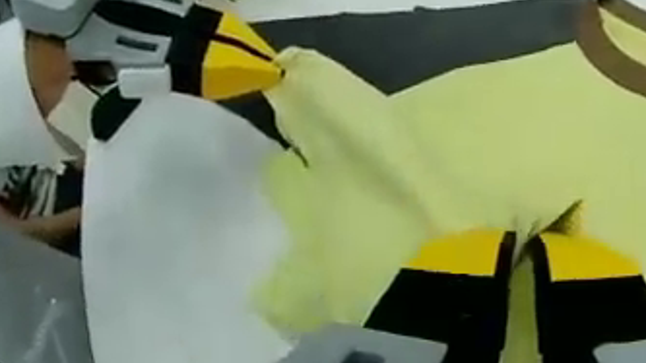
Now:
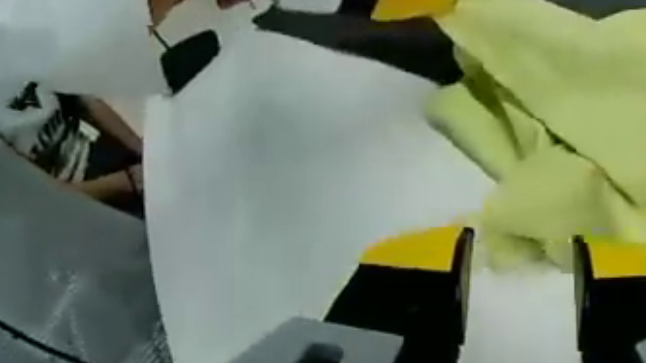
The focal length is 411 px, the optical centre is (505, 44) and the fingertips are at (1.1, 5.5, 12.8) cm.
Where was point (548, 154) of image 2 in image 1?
[332, 240]
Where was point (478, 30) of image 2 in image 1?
[296, 103]
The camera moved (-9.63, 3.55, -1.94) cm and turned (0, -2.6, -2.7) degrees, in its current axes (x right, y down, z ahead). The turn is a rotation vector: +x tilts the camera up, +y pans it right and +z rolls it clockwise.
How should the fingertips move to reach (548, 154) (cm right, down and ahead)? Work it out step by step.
Same point in image 1: (332, 240)
Lens distortion: too large to triangulate
Estimated depth ≈ 18.1 cm
Right of the camera ≈ 1.9 cm
Down from the camera ≈ 5.0 cm
Offset = (right, down, depth) − fingertips = (1.9, 5.0, 18.1) − (1.1, 5.5, 12.8) = (0.8, -0.5, 5.3) cm
Between the fingers? no
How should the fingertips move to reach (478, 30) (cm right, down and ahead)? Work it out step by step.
Same point in image 1: (296, 103)
Lens distortion: too large to triangulate
Estimated depth ≈ 21.7 cm
Right of the camera = (x − centre x) × depth / focal length = (478 − 505) × 21.7 / 411 = -1.4 cm
Down from the camera = (y − centre y) × depth / focal length = (30 − 44) × 21.7 / 411 = -0.7 cm
Offset = (right, down, depth) − fingertips = (-1.4, -0.7, 21.7) − (1.1, 5.5, 12.8) = (-2.5, -6.2, 8.9) cm
Between the fingers? no
